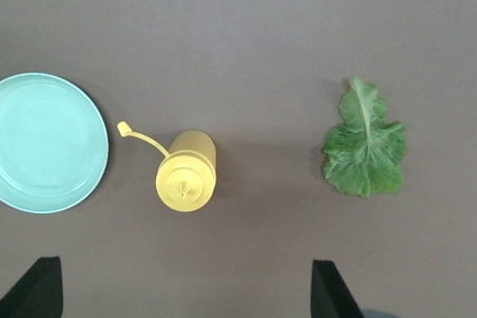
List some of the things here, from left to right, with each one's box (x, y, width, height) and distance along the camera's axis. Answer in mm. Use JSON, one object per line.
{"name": "yellow sauce bottle", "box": [118, 121, 99, 91], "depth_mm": 445}
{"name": "green lettuce leaf", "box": [322, 77, 85, 121], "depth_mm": 586}

